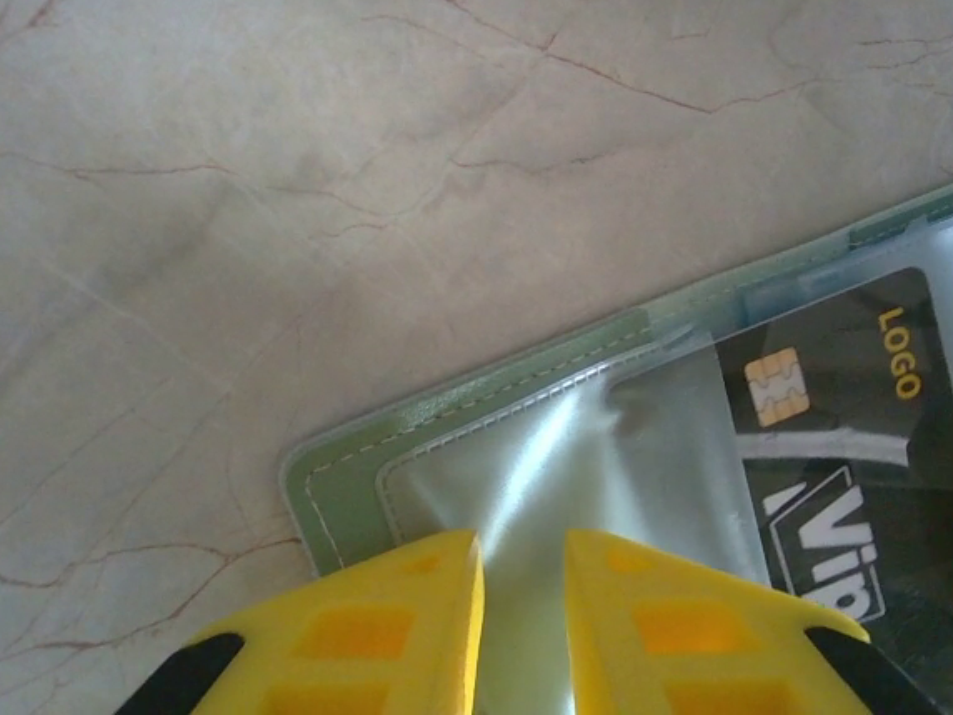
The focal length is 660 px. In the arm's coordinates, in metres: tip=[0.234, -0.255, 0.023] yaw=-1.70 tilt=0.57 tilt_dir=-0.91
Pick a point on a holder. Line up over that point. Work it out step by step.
Holder: pixel (540, 447)
Where the gripper would land: (502, 547)
Offset right in the image ≈ 0.006 m
Offset up in the image ≈ 0.015 m
Image right, in the arm's axes = (cos(yaw), sin(yaw)) = (cos(-1.70), sin(-1.70)) = (-0.129, -0.992)
Image up, in the arm's axes = (-sin(yaw), cos(yaw)) = (0.992, -0.129)
Move = offset right · image right + offset up · image up = 0.006 · (-0.129, -0.992) + 0.015 · (0.992, -0.129) = (0.014, -0.008) m
New position = tip + move = (0.234, -0.255) + (0.014, -0.008) = (0.248, -0.263) m
Length of the move = √(0.014² + (-0.008)²) = 0.016 m
Lined up already (within 0.02 m)? 0.016 < 0.02, so yes
